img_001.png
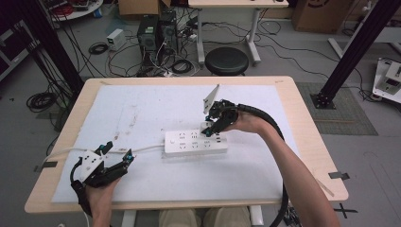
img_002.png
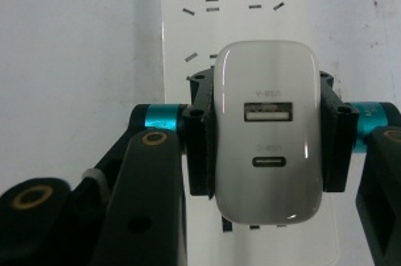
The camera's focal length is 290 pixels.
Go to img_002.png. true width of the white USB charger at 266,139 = 3.4 cm.
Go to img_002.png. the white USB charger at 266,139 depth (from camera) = 9.4 cm.
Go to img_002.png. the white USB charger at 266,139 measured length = 6.1 cm.
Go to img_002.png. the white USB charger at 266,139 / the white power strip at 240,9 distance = 10.2 cm.
